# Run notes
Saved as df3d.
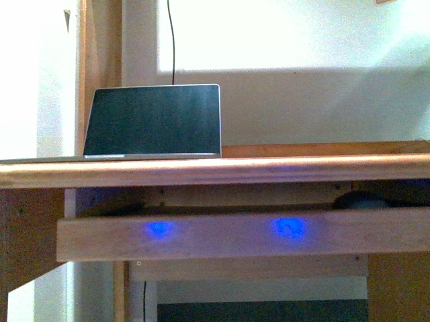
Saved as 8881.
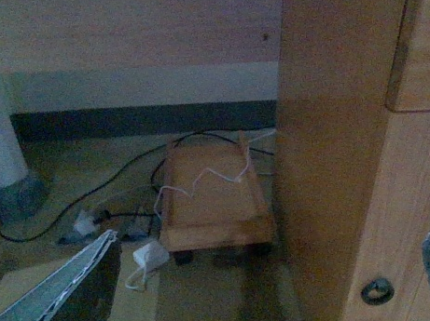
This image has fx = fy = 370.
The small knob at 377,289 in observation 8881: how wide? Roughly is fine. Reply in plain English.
Something like 4 centimeters.

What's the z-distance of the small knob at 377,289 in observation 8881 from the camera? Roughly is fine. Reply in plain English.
Roughly 47 centimeters.

